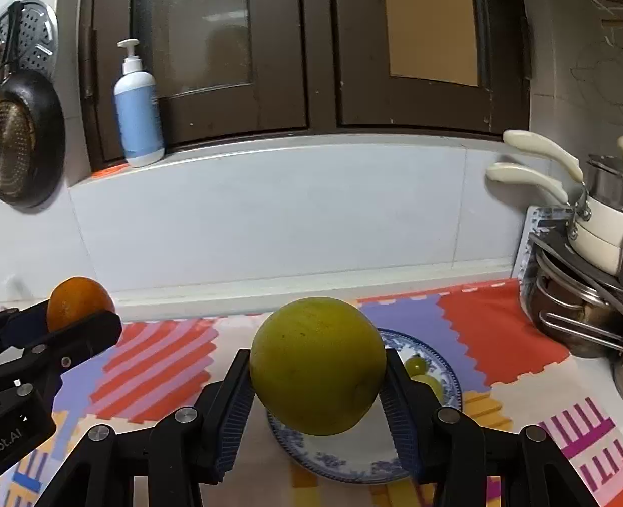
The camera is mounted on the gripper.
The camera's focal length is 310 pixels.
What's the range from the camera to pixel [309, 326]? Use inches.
approximately 3.7 inches

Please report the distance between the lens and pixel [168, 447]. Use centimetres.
approximately 5.8 centimetres

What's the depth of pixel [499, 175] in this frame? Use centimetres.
approximately 36.4 centimetres

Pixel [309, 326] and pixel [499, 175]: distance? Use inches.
approximately 15.6 inches

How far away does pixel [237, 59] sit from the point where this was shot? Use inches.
approximately 14.8 inches

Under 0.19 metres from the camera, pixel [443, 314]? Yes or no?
no

